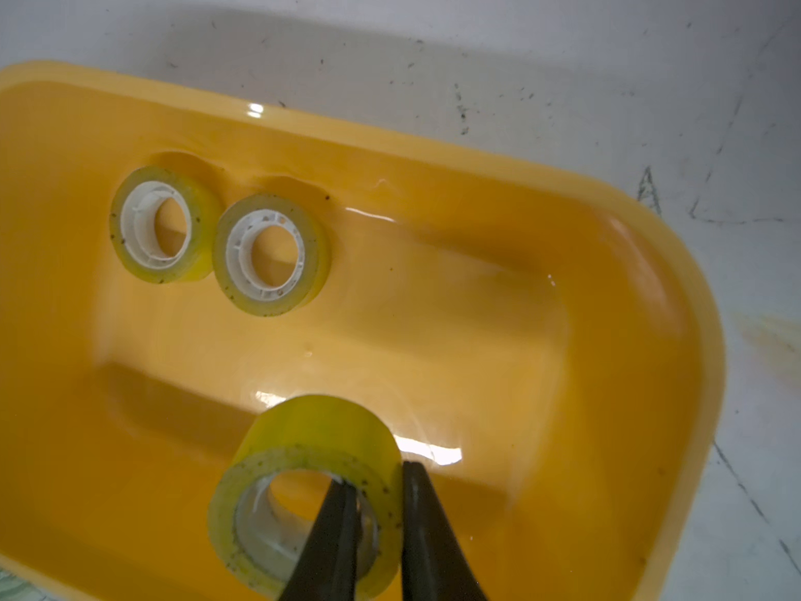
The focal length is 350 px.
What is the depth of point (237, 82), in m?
0.163
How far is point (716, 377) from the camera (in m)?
0.083
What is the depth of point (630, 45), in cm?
13.8
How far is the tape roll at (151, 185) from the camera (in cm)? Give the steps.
Actual span: about 4.7 cm
Opposite edges: (153, 282), (172, 172)
Span in pixels = sqrt((172 - 153)^2 + (282 - 172)^2) = 112 px
Distance from the camera = focal length * actual span / span in pixels = 350 * 4.7 / 112 = 14.7 cm
